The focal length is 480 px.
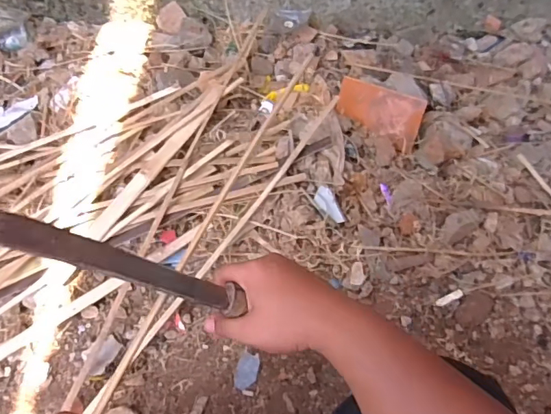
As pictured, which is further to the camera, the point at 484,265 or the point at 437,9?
the point at 437,9

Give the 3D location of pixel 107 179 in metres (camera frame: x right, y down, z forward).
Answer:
(-0.357, -0.059, 1.010)

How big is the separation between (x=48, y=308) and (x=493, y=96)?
44.25 inches

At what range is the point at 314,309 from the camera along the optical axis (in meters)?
0.40

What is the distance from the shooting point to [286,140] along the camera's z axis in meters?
1.06

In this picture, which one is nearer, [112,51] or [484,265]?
[484,265]

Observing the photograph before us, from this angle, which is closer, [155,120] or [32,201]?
[32,201]

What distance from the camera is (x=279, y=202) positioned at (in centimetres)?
100.0

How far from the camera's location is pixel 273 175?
3.339 ft

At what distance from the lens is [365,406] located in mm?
379

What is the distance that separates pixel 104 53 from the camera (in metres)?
1.32

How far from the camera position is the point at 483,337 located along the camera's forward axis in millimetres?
883

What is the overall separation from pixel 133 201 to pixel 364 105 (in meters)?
0.56

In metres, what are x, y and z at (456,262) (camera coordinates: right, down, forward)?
(0.366, 0.111, 0.959)

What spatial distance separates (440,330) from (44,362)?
0.74 metres

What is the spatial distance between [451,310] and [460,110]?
50.7 cm

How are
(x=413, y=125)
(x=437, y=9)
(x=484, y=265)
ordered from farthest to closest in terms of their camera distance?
(x=437, y=9), (x=413, y=125), (x=484, y=265)

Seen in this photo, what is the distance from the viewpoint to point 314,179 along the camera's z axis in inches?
39.46

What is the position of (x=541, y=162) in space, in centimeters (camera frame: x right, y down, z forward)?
(58.6, -9.9, 104.8)

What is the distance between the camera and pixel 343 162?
1.02 m

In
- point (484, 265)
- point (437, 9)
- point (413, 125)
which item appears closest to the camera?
point (484, 265)

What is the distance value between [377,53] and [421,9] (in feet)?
0.59

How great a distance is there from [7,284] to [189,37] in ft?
2.47
